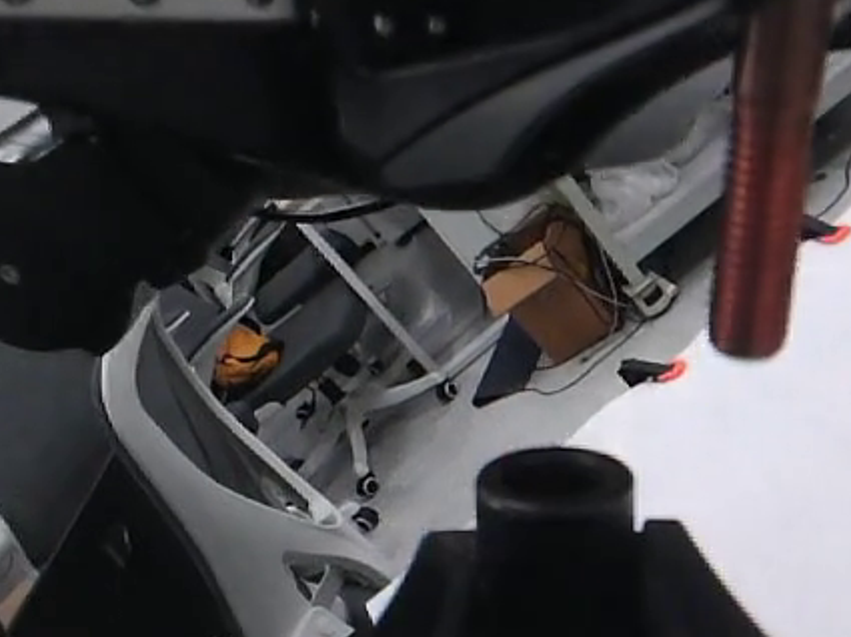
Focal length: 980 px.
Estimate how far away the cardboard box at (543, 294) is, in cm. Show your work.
Actual size: about 28.7 cm
Edge pixels: (511, 313), (598, 262)
Apparent size = sqrt((598 - 511)^2 + (313 - 262)^2) = 101 px
Depth = focal length * actual size / apparent size = 980 * 28.7 / 101 = 278.5 cm
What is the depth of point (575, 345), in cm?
262.1
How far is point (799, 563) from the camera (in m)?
0.491
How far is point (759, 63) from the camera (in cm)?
11.5
